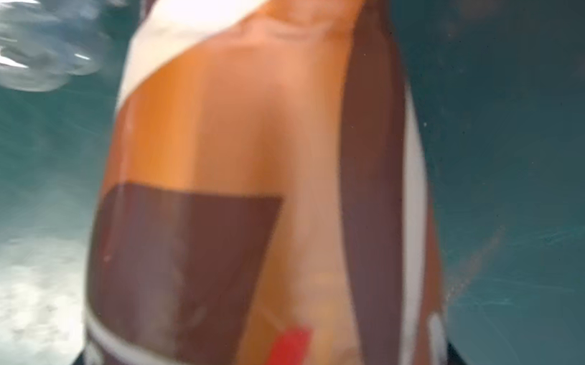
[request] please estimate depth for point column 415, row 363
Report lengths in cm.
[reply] 6.9 centimetres
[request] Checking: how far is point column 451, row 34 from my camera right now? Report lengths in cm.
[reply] 17.2 centimetres
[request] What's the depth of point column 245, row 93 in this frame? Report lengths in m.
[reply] 0.059 metres
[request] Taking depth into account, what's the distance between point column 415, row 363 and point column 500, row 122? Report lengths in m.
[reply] 0.130 metres
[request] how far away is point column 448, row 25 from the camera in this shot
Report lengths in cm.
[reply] 17.1 centimetres
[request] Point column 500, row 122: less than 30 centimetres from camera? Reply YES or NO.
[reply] YES
